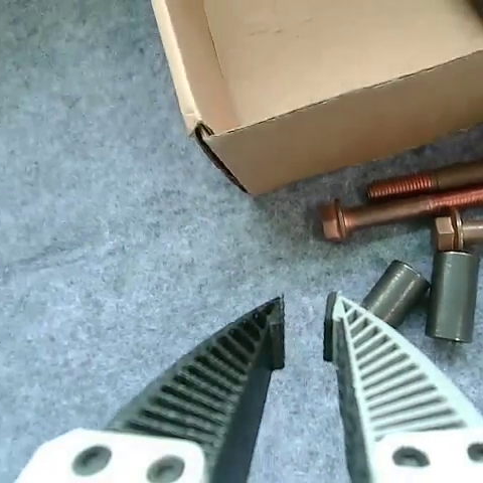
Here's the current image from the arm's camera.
The physical length of the sleeves near (455,294) comes to roughly 3.3 cm.
In reality, the sleeves near (455,294) is 1.7 cm wide.
Seen from the camera, the bolts near (408,210) lies at a depth of 18.8 cm.
